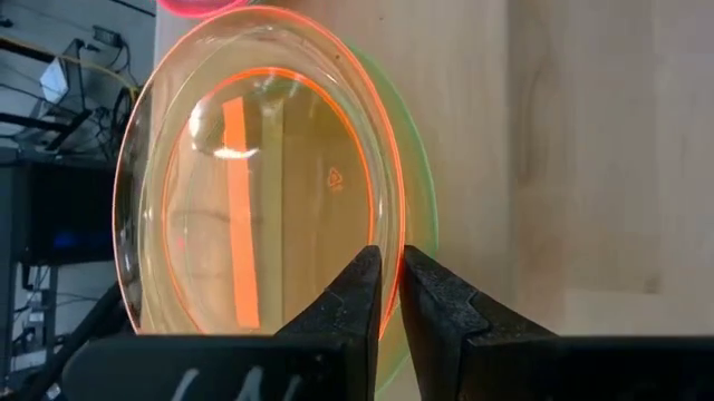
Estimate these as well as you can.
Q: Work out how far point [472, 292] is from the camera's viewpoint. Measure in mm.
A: It's 74 millimetres away.
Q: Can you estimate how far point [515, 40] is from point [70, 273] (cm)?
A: Estimated: 272.5 centimetres.
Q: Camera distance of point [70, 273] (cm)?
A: Roughly 216.6 centimetres.
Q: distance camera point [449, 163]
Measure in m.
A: About 0.268 metres from the camera.
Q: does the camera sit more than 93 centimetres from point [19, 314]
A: yes
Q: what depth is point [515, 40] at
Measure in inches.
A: It's 9.8 inches away.
